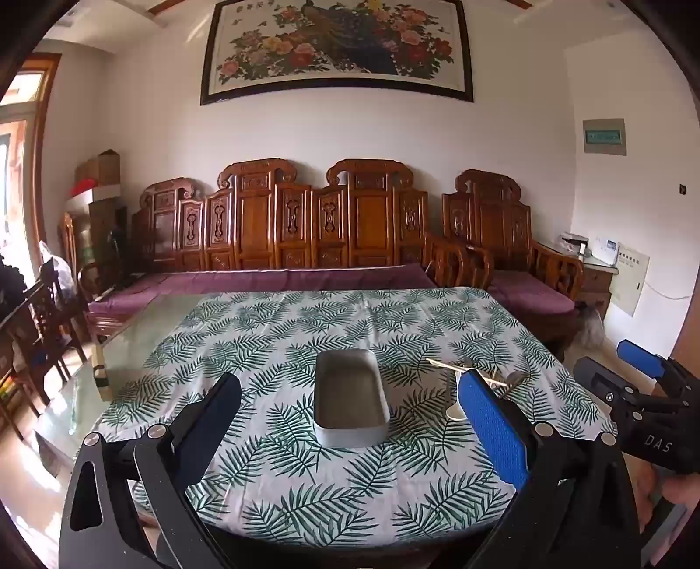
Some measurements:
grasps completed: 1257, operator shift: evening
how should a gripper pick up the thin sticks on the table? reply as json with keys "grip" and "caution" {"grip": "close gently across the middle of a stick", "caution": "don't snag the cloth or knock the utensils beside it"}
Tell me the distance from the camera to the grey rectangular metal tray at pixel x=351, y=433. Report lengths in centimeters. 37.4
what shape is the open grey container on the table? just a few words rectangular with rounded corners
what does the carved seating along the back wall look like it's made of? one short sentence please it looks like it's made of dark, polished wood.
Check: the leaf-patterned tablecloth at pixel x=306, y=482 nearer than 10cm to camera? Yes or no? No
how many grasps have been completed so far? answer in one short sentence 1257 grasps have been completed so far.
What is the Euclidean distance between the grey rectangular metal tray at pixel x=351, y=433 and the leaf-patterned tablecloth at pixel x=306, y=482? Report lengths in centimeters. 10.4
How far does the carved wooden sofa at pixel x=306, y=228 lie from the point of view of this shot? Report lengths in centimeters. 154.8
